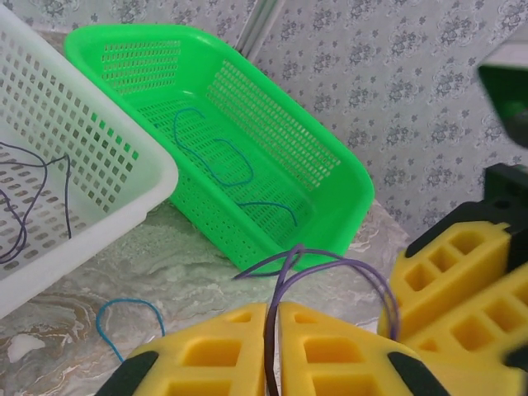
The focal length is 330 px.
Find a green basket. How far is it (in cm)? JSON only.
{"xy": [252, 148], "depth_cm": 52.9}
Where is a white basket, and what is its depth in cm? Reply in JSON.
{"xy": [55, 115], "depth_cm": 30.2}
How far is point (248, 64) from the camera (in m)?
0.500
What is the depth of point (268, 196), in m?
0.477
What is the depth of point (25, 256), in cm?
26.8
